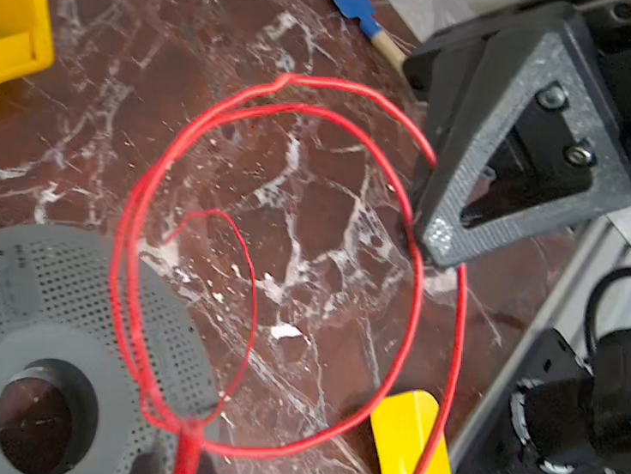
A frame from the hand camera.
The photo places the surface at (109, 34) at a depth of 472 millimetres.
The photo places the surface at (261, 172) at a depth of 522 millimetres.
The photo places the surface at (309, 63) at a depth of 610 millimetres.
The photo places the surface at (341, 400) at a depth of 492 millimetres.
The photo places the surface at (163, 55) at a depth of 500 millimetres.
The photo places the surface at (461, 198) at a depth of 200 millimetres.
